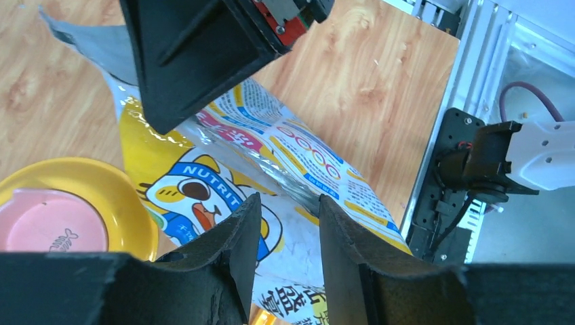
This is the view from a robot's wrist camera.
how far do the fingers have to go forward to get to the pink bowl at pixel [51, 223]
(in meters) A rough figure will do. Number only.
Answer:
0.08
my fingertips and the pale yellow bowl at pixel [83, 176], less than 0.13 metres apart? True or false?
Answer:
False.
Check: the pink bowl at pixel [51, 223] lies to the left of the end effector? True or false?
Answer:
True.
